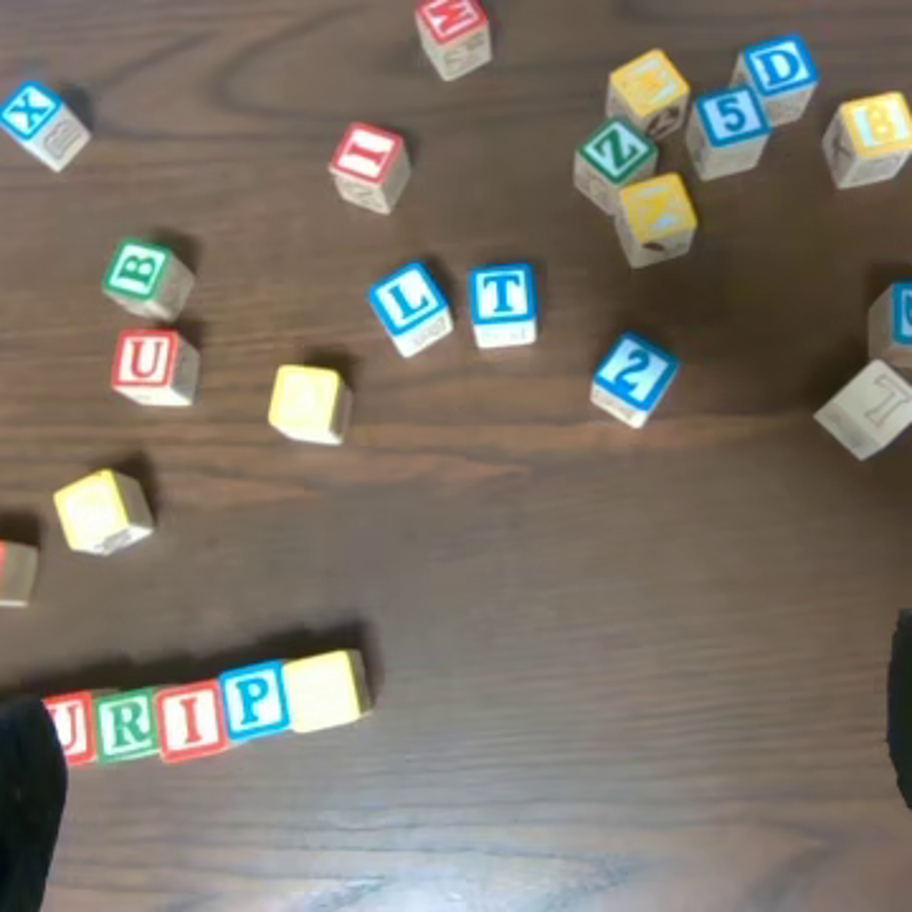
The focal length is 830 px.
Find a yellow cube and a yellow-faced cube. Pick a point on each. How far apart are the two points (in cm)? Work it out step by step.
Yellow cube: at (328, 697), depth ≈ 36.0 cm
Yellow-faced cube: at (310, 404), depth ≈ 39.0 cm
Gap in the image plane ≈ 13.1 cm
Depth gap = 39.0 − 36.0 = 3.0 cm
Distance = √(gap in the image plane² + depth gap²) = √(13.1² + 3.0²) = 13.4 cm
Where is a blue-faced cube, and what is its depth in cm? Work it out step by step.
Position in the image: (637, 368)
Edge pixels: (604, 363), (660, 397)
Size in the image = √((660 − 604)² + (397 − 363)²) = 66 px
Physical size ≈ 3.0 cm
Distance = focal length × physical size ÷ size in the image = 830 × 3.0 ÷ 66 = 37.7 cm
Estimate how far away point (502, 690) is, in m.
0.381
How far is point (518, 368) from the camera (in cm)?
41.6
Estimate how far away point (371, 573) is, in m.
0.399
